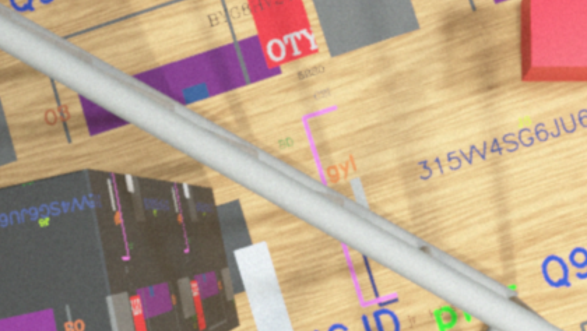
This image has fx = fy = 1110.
For this image, determine the depth of the spot at (x=211, y=25). In millimetres, please. Roughly is fine. Don't use digits.
=> Five hundred forty-six millimetres
What distance is the spot at (x=77, y=69) from the camera at (millimetres)? Roughly is fine. Don't use digits.
=> Three hundred thirty-four millimetres
If I'm looking through this camera, how far away is the spot at (x=200, y=326) (millimetres)? Roughly is fine. Don't use digits.
=> Four hundred fifty-one millimetres
What distance separates the spot at (x=271, y=157) from the camera (millimetres)? Roughly is fine. Don't use digits.
=> Five hundred thirty millimetres
Is the spot at (x=199, y=268) less than 190 millimetres from the camera? Return a boolean.
=> False
how far away is the spot at (x=17, y=293) from the camera in this shot
In millimetres, please. Roughly is fine. Don't use digits.
=> Three hundred forty-one millimetres
